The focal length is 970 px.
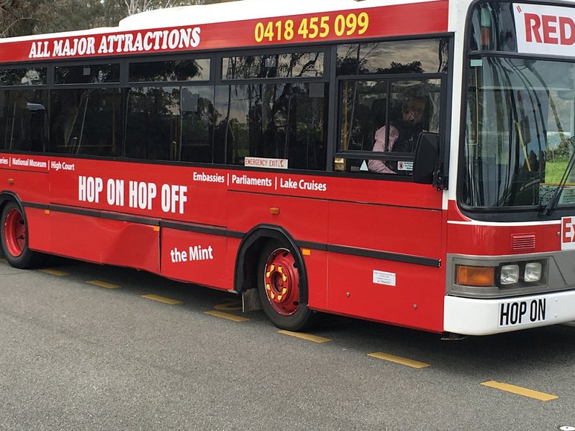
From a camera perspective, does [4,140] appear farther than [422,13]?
Yes

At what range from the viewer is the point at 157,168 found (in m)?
10.2

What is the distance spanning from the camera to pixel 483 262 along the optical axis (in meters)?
6.95

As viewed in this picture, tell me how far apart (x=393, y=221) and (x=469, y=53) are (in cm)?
144

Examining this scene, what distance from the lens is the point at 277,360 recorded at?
7.72m

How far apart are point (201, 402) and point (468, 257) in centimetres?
215

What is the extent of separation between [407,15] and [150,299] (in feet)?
15.3

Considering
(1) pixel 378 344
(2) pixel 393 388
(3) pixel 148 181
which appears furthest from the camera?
(3) pixel 148 181

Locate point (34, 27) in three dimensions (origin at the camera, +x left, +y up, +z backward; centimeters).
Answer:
(787, 588, -3060)

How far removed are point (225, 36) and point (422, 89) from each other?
2640 mm

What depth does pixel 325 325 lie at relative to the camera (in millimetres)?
8926

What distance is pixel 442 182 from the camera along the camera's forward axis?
708 cm

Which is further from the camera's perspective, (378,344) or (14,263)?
(14,263)

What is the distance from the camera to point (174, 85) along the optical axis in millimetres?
9919

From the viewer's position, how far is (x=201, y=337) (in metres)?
8.61

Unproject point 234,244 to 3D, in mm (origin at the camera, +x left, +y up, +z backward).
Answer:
(496, -269, -9214)

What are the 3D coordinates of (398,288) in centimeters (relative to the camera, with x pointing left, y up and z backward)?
(-86, -57, -757)

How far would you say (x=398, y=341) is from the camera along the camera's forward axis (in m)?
8.51

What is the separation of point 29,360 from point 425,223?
3247mm

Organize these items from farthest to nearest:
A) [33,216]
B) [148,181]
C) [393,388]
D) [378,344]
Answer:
[33,216]
[148,181]
[378,344]
[393,388]

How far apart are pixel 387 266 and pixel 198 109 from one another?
2.95m

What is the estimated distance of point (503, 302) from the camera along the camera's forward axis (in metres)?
7.00

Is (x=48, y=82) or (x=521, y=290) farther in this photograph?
(x=48, y=82)
